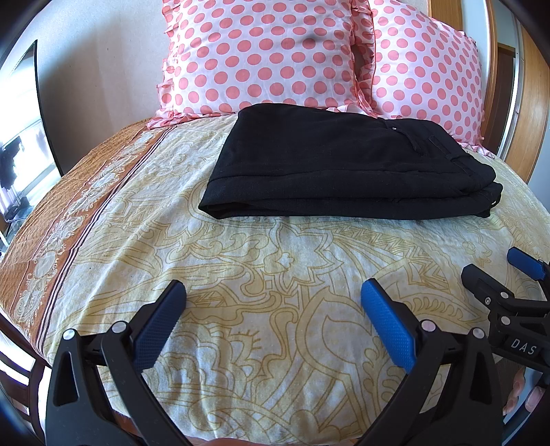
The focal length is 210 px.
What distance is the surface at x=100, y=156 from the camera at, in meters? 0.292 meters
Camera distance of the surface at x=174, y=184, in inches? 7.8 inches
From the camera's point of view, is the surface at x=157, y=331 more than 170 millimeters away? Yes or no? No
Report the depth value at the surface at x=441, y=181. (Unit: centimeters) 15.5 centimeters
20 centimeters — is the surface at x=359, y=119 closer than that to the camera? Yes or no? No
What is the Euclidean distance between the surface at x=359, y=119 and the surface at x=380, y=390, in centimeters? 31.0 centimeters
